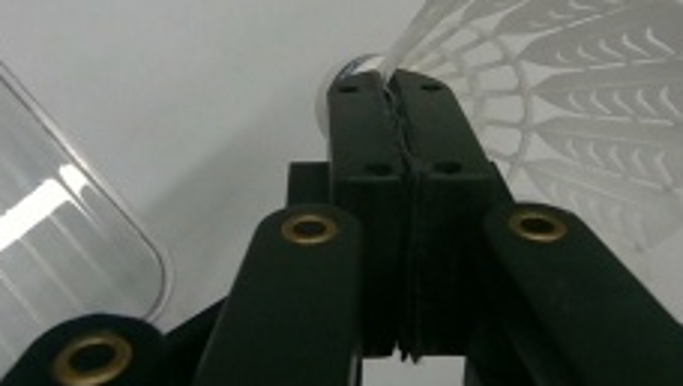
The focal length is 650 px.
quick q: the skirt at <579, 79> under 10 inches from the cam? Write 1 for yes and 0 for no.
1

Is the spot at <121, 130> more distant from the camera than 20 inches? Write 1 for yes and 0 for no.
0

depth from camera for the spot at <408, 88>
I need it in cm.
about 12.5 centimetres

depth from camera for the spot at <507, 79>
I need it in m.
about 0.159 metres

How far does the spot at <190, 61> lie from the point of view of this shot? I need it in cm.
about 22.2 centimetres

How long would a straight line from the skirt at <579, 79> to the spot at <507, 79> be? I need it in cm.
about 1.7 centimetres

